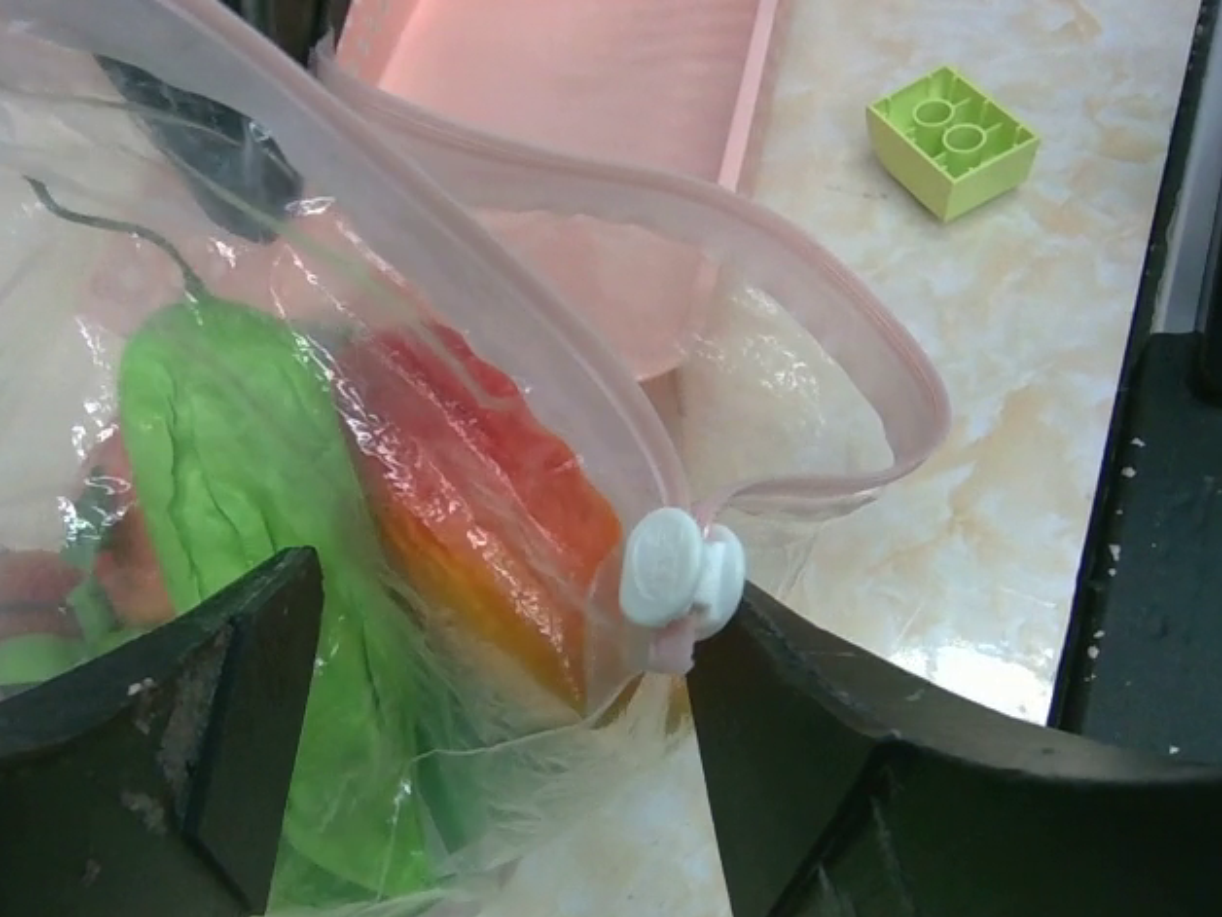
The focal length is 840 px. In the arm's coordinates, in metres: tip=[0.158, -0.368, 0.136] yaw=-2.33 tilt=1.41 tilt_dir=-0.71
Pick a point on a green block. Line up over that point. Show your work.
Green block: pixel (956, 146)
Where the gripper would land: (611, 730)
Gap right in the image ≈ 0.136 m
Gap up in the image ≈ 0.184 m
Image right, in the arm's axes = (cos(yaw), sin(yaw)) = (cos(-2.33), sin(-2.33)) = (-0.688, -0.725)
Image up, in the arm's axes = (-sin(yaw), cos(yaw)) = (0.725, -0.688)
Move = gap right × image right + gap up × image up = 0.136 × (-0.688, -0.725) + 0.184 × (0.725, -0.688) = (0.040, -0.225) m
New position = tip + move = (0.158, -0.368) + (0.040, -0.225) = (0.198, -0.593) m
Distance to move = √(0.040² + (-0.225)²) = 0.229 m
Lined up before moving (within 0.02 m)? 0.229 ≥ 0.02, so no
